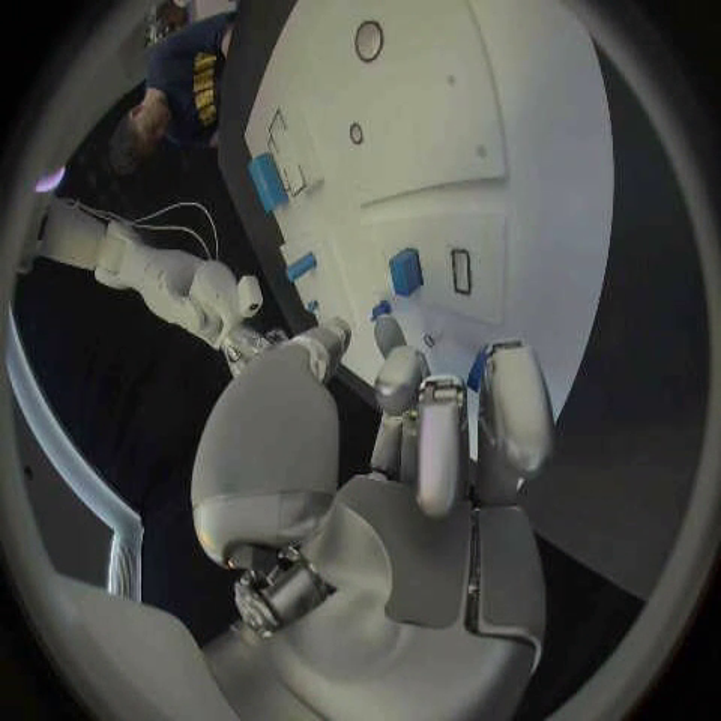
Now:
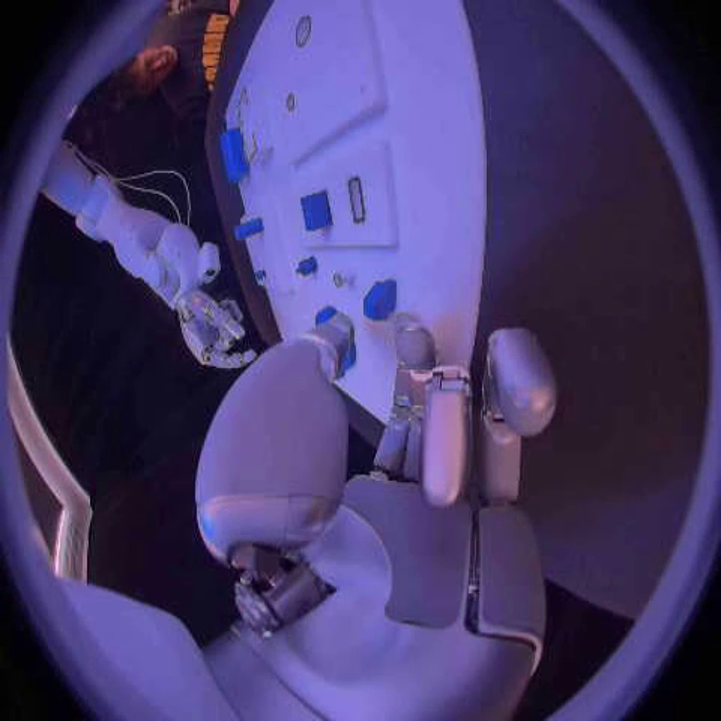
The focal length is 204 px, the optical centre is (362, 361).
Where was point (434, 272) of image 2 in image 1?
[538, 352]
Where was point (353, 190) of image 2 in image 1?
[458, 261]
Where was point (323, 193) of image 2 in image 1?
[413, 251]
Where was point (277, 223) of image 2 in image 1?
[335, 262]
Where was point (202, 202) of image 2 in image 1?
[227, 227]
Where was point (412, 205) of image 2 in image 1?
[526, 290]
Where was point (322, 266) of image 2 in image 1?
[400, 315]
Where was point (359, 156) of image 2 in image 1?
[468, 226]
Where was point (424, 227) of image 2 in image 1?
[535, 313]
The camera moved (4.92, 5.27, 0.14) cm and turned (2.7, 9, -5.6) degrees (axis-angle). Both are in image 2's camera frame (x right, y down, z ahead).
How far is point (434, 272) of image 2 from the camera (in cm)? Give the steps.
Same point in image 1: (538, 352)
Lens distortion: too large to triangulate
Estimated depth ≈ 11.2 cm
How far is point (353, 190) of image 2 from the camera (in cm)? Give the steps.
Same point in image 1: (458, 261)
Lens distortion: too large to triangulate
Estimated depth ≈ 11.6 cm
